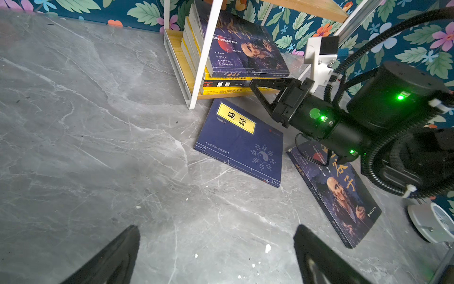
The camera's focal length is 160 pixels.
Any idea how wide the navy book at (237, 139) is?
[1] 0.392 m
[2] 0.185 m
2
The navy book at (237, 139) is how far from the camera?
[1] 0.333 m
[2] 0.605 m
1
